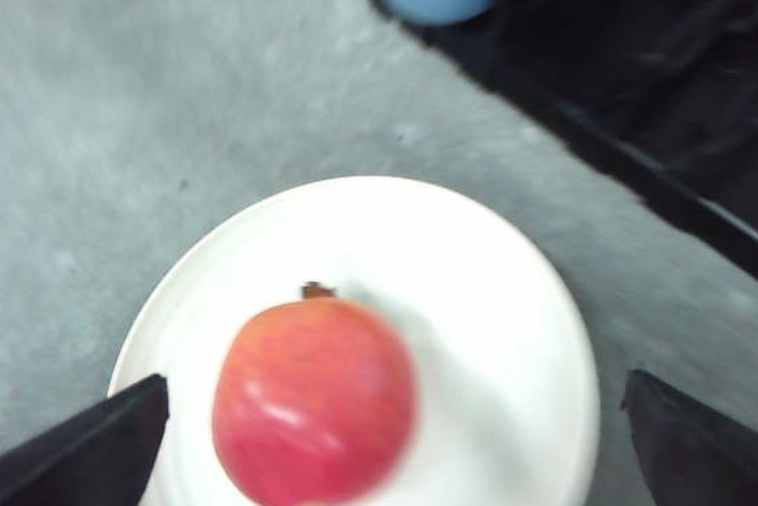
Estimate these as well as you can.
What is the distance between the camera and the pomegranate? 20.6 cm
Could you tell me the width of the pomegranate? 7.2 cm
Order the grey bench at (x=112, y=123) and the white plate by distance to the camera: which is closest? The white plate
